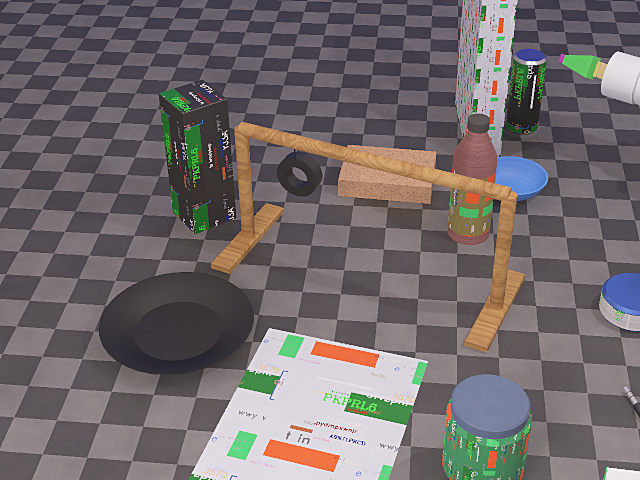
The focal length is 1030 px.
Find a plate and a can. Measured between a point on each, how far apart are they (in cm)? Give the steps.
Plate: at (176, 323), depth ≈ 133.2 cm
Can: at (526, 91), depth ≈ 164.8 cm
Difference in the image plane ≈ 62.2 cm
Depth difference = 164.8 - 133.2 = 31.6 cm
Distance = √(difference in the image plane² + depth difference²) = √(62.2² + 31.6²) = 69.8 cm
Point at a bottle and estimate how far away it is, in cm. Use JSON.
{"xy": [476, 164], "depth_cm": 138.4}
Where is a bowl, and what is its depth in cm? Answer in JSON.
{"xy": [521, 176], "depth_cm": 158.7}
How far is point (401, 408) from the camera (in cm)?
121.3
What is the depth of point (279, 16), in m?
2.075
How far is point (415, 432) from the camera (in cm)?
118.3
